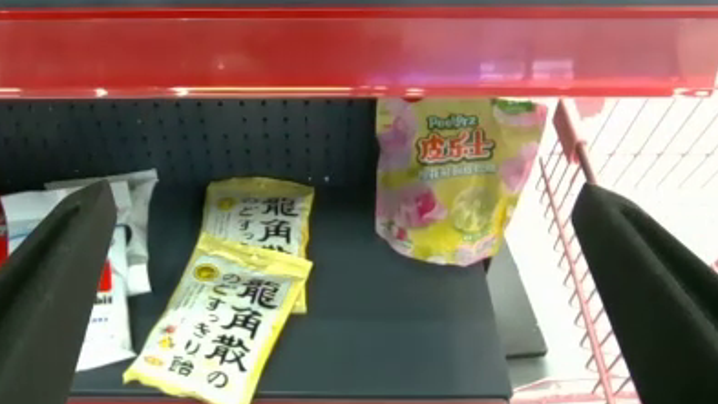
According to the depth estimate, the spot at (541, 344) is 1.18m from the camera.
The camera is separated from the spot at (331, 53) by 0.28m.
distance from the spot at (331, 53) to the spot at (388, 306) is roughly 0.43m
